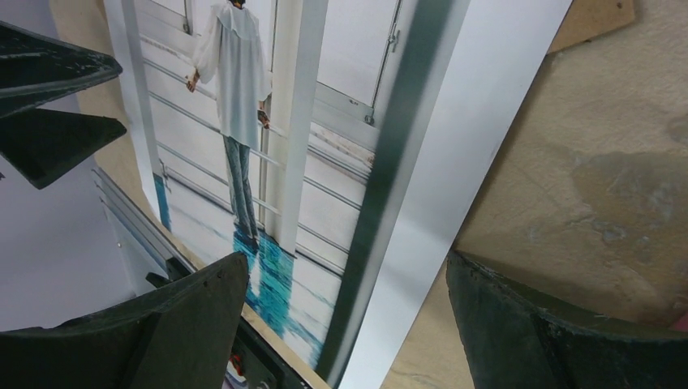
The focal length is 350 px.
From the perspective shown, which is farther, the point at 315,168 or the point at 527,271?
the point at 315,168

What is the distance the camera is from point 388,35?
0.125 m

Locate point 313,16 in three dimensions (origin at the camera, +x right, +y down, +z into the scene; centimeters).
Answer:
(-1.5, -7.4, 14.2)

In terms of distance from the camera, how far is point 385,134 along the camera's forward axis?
0.143 m

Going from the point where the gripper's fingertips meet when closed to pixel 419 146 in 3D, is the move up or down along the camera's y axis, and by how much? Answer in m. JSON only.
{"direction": "up", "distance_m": 0.047}

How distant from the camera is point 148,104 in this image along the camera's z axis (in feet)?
0.903

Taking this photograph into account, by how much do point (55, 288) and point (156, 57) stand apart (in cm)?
50.0

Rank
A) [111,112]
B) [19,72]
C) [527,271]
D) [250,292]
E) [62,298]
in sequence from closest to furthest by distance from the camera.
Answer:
[527,271] < [19,72] < [250,292] < [111,112] < [62,298]

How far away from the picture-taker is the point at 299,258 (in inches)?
8.85

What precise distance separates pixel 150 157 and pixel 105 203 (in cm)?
28.2

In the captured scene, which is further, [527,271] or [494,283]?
[527,271]

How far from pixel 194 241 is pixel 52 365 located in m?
0.303

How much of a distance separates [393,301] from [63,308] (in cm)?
63.8

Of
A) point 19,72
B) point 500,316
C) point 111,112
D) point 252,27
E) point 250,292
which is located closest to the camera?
point 500,316

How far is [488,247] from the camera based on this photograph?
5.38 inches

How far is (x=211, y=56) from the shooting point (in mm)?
198

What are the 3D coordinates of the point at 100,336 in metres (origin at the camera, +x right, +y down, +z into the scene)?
(-0.043, 0.024, 0.060)

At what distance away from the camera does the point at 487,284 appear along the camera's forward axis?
4.10 inches

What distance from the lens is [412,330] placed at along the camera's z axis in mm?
183

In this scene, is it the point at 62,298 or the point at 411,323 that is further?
the point at 62,298

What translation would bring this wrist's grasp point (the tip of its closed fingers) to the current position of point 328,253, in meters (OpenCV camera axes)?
(-0.011, 0.005, 0.054)

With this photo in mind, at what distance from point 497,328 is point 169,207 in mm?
325

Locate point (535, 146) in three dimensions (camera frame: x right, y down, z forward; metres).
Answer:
(0.059, -0.017, 0.111)

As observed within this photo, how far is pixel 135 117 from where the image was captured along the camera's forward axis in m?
0.304

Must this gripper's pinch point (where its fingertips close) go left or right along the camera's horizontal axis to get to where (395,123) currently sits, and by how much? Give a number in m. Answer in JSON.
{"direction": "right", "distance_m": 0.019}

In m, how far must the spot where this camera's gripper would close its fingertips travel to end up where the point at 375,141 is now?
0.052

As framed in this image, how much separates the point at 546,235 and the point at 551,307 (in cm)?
4.2
